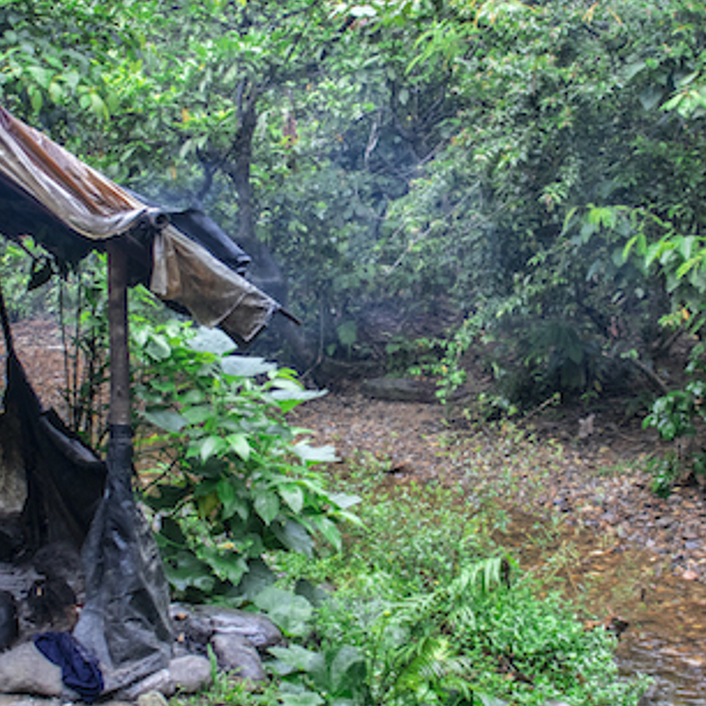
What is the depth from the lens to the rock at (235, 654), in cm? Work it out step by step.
Edge pixels: (210, 647), (264, 666)
True size across the line of sight ≈ 26.7 cm
Apparent size = √((264 − 210)² + (666 − 647)²) = 57 px
Focal length ≈ 1150 px
Depth = focal length × true size / apparent size = 1150 × 26.7 / 57 = 538.7 cm
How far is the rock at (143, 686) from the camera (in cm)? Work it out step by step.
Edge pixels: (116, 698), (172, 673)
True size across the line of sight ≈ 26.7 cm
Apparent size = √((172 − 116)² + (698 − 673)²) = 61 px
Depth = focal length × true size / apparent size = 1150 × 26.7 / 61 = 503.4 cm
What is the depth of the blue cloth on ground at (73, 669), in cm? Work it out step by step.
Edge pixels: (47, 631), (98, 698)
True size across the line of sight ≈ 37.2 cm
Apparent size = √((98 − 47)² + (698 − 631)²) = 84 px
Depth = focal length × true size / apparent size = 1150 × 37.2 / 84 = 509.3 cm
